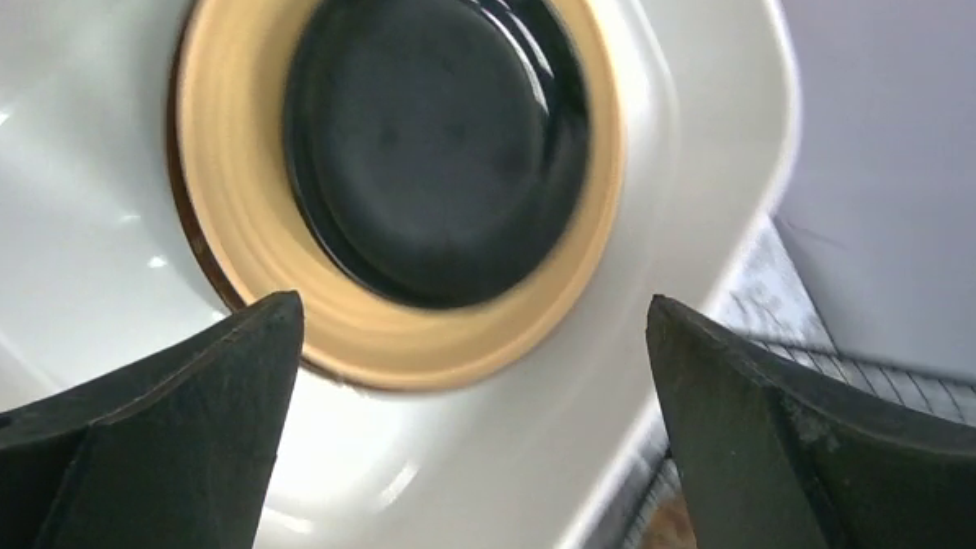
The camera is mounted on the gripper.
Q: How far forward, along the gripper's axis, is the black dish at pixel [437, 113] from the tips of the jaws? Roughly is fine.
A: Close to 0.12 metres.
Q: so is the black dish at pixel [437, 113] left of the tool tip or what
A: yes
